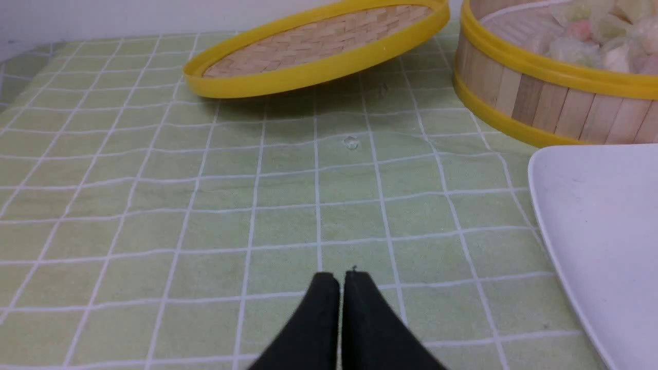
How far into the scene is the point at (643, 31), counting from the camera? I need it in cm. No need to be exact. About 45 cm
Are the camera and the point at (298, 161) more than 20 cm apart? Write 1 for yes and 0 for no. 1
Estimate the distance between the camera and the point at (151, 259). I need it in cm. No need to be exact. About 31 cm
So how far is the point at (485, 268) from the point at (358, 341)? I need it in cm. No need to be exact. About 23 cm
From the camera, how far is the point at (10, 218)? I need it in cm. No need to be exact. About 35 cm
